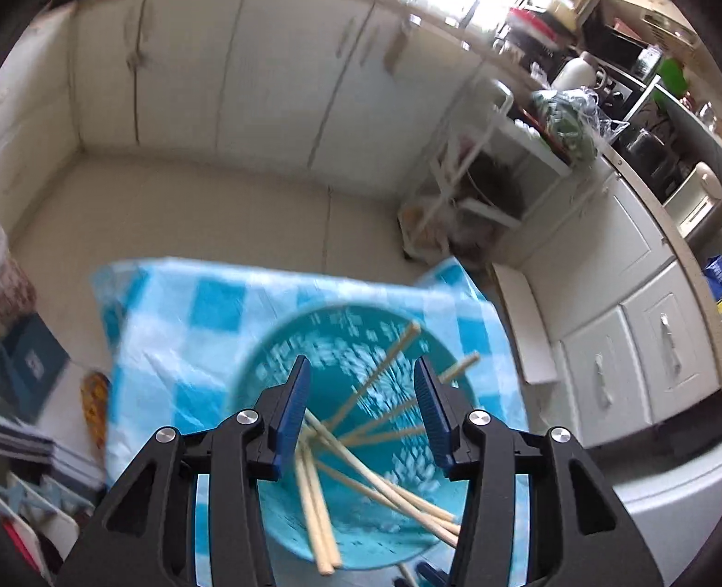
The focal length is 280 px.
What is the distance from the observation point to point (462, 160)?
29.27 inches

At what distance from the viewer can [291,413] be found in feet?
0.28

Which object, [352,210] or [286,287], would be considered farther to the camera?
[352,210]

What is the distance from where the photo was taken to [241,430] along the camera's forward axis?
0.07m

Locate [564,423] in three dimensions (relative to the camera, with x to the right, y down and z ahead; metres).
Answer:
(0.585, 0.374, 0.598)

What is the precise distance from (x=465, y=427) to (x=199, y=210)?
3.304ft

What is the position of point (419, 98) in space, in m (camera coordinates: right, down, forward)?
(0.190, -0.628, 0.747)

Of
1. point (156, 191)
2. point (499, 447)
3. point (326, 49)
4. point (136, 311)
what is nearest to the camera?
point (499, 447)

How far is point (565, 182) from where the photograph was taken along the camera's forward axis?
70.8 centimetres

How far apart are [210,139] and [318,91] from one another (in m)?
0.44

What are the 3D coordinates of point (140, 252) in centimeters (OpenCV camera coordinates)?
(-67.4, -12.5, 67.2)

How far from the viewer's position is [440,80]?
1.981 feet

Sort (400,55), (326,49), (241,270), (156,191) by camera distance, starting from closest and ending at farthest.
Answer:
1. (241,270)
2. (400,55)
3. (326,49)
4. (156,191)

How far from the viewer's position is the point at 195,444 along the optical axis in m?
0.07

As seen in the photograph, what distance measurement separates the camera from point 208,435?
0.228 feet

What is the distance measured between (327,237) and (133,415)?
0.87 metres

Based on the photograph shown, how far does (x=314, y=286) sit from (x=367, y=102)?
75.0 centimetres

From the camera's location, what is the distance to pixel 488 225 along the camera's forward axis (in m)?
0.99

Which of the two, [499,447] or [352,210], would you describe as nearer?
[499,447]

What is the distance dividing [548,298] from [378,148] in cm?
77.6

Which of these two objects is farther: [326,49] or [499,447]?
[326,49]

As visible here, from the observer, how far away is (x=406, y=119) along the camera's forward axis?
2.681 ft

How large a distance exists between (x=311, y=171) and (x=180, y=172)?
0.53 metres
